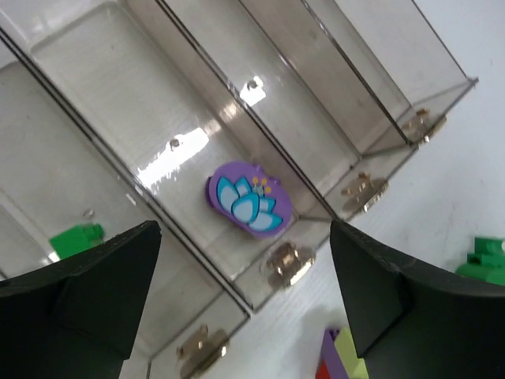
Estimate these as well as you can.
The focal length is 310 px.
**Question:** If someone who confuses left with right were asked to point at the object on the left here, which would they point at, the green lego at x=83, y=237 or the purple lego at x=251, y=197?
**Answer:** the purple lego

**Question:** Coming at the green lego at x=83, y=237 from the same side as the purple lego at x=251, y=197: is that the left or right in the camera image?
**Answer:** right

